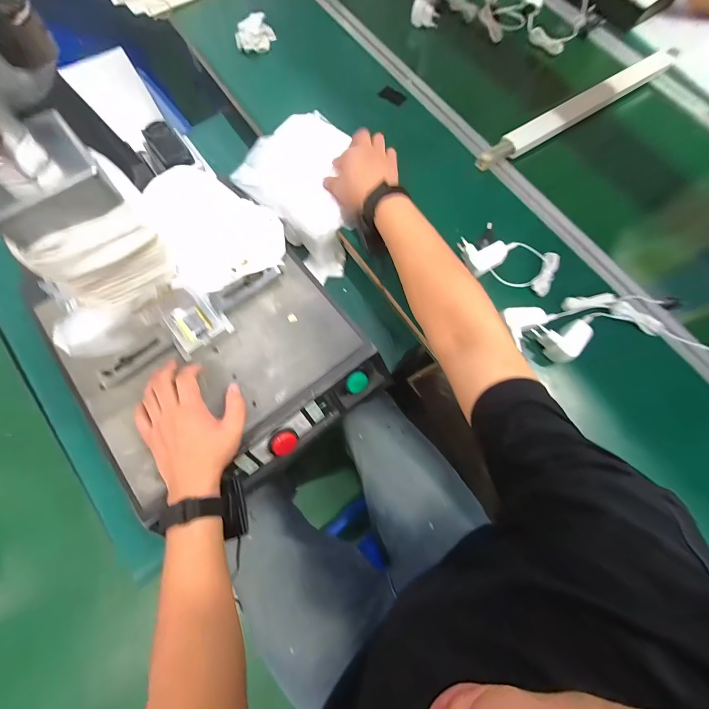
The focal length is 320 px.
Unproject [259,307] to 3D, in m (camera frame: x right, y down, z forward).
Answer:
(-0.144, -0.070, 0.484)

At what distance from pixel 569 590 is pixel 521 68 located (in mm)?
1013

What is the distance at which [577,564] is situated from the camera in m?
0.198

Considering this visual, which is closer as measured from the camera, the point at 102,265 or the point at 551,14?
the point at 102,265

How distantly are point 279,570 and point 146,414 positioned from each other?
0.338m

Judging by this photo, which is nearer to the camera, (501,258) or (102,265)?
(102,265)

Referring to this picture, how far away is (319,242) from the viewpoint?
0.542m

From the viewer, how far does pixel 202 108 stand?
1416mm

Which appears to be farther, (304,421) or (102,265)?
(304,421)

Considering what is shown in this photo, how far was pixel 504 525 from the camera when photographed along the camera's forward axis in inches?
10.06

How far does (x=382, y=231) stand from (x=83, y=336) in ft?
1.183

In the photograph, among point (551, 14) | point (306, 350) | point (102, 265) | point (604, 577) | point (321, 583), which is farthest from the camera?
point (551, 14)

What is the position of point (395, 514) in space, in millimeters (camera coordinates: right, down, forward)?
(72, 278, 558)

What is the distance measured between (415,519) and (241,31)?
997 mm

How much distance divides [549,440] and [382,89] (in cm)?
71.2

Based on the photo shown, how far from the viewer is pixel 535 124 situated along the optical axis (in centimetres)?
58.7

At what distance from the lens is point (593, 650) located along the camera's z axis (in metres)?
0.174

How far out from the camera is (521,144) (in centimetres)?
58.6

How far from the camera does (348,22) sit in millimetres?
704

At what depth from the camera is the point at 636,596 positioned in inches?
6.98

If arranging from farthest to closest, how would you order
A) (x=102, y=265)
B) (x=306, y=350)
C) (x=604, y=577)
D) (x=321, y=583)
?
(x=321, y=583), (x=306, y=350), (x=102, y=265), (x=604, y=577)

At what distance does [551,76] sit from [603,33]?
11.6cm

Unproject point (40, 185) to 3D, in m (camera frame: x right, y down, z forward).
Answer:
(-0.209, -0.112, 0.213)
